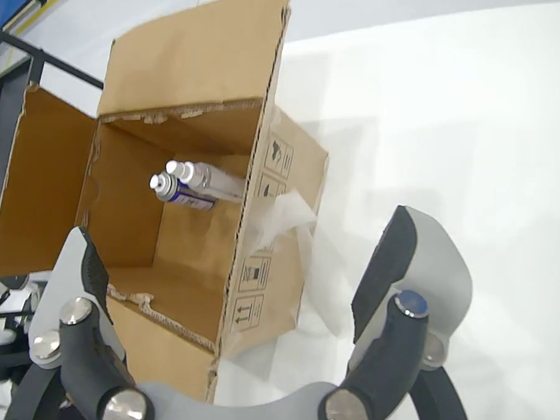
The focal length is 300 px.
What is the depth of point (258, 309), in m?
0.315
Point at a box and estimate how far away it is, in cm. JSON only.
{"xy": [189, 80], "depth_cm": 33.6}
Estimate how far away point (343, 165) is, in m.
0.390
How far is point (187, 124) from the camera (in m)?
0.388
